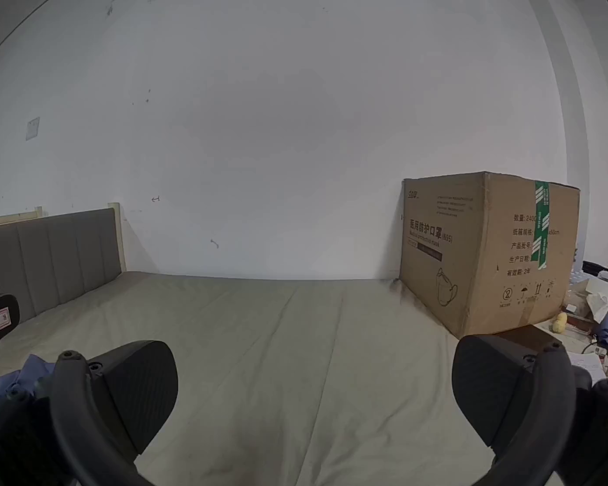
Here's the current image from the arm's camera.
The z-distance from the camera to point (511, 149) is 1.043 m.
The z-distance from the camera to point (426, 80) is 0.996 m.
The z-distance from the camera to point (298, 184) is 1.133 m.
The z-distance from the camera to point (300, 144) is 1.094 m.
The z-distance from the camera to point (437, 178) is 0.801 m.
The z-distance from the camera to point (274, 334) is 0.707 m.
